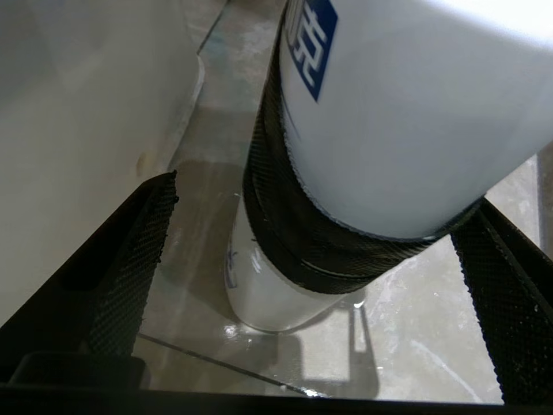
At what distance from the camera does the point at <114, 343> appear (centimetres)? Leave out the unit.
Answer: 7.9
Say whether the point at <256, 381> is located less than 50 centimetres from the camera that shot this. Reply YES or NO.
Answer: YES.
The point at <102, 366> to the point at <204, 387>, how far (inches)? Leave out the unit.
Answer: 7.4
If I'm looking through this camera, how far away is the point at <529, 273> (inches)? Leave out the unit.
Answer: 3.5
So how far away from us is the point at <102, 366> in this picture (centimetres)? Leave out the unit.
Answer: 6.0
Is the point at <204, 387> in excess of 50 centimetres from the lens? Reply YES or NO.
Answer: NO.
